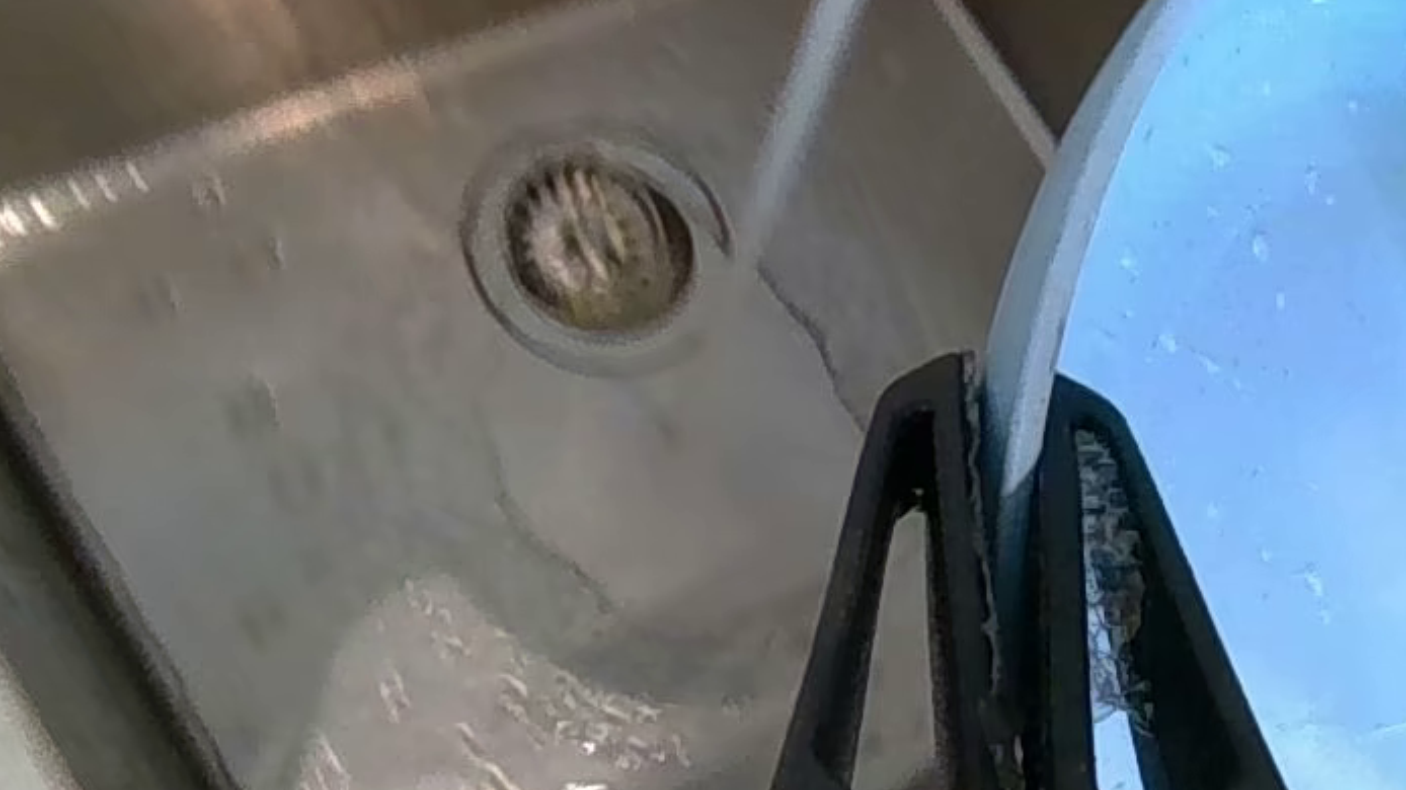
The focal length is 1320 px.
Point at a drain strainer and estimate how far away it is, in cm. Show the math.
Pixel: (594, 231)
Edges: (476, 186), (687, 302)
Span in pixels = √((687 − 476)² + (302 − 186)²) = 241 px
Real span ≈ 10.0 cm
Distance from the camera = focal length × real span ÷ span in pixels = 1320 × 10.0 ÷ 241 = 54.8 cm
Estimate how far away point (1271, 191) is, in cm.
16.2
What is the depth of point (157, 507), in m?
0.469
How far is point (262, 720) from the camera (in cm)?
46.1
